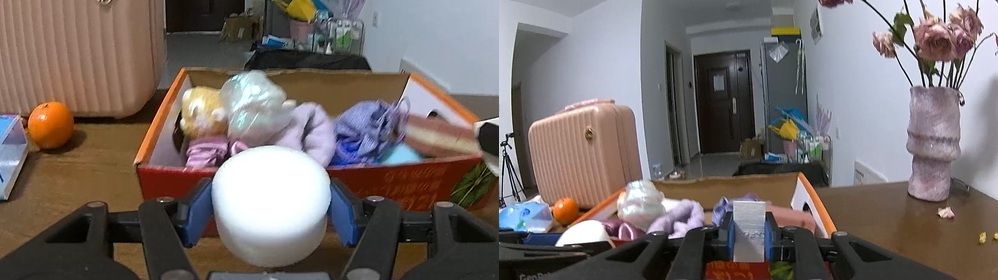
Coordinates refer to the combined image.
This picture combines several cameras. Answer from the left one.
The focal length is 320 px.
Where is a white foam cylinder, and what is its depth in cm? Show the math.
Pixel: (271, 202)
Edge pixels: (213, 211), (330, 202)
Apparent span = sqrt((330 - 213)**2 + (211 - 202)**2) = 117 px
True span ~ 4.9 cm
Distance from the camera = focal length * true span / apparent span = 320 * 4.9 / 117 = 13.4 cm
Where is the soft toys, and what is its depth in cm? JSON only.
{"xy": [256, 117], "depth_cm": 25.8}
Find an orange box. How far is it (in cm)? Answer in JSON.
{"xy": [387, 184], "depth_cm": 22.5}
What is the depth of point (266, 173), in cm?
13.7
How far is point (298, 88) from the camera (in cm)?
42.6
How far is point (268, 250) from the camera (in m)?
0.120
